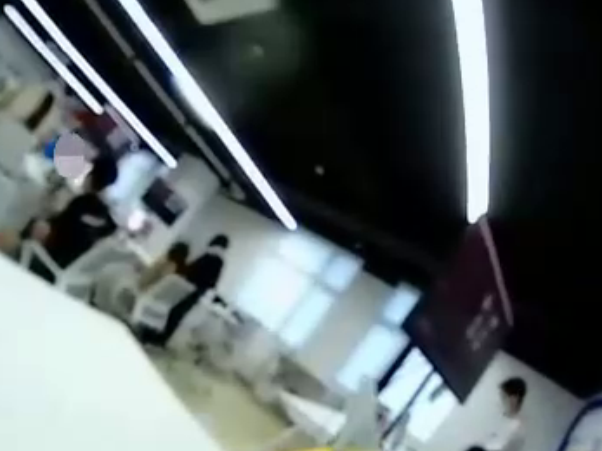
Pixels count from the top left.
- additional distance the surface at (233, 203) beyond the surface at (242, 410): 2.8 meters
- the surface at (233, 410) ↔ the surface at (125, 85) distance: 5.0 meters
- camera range to the surface at (418, 281): 4.7 meters
